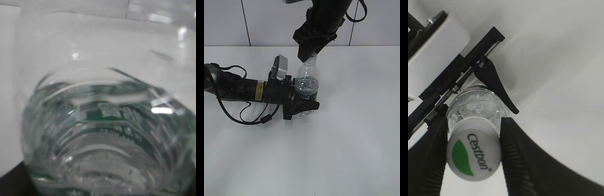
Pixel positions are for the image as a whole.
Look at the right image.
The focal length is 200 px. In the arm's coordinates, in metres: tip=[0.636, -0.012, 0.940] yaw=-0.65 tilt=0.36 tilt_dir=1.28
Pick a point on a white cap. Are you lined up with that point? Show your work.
White cap: at (473, 154)
Spot straight below the gripper: (474, 132)
Gap right in the image ~ 0.001 m
Gap up in the image ~ -0.007 m
Image right, in the arm's axes = (cos(yaw), sin(yaw)) = (cos(-0.65), sin(-0.65)) = (0.796, -0.605)
Image up, in the arm's axes = (-sin(yaw), cos(yaw)) = (0.605, 0.796)
Move = gap right * image right + gap up * image up = 0.001 * (0.796, -0.605) + (-0.007) * (0.605, 0.796) = (-0.003, -0.006) m
Goal = tip + move = (0.636, -0.012) + (-0.003, -0.006) = (0.633, -0.018) m
Distance to move = sqrt((-0.003)**2 + (-0.006)**2) = 0.007 m
Lined up (within 0.02 m)? 0.007 < 0.02, so yes
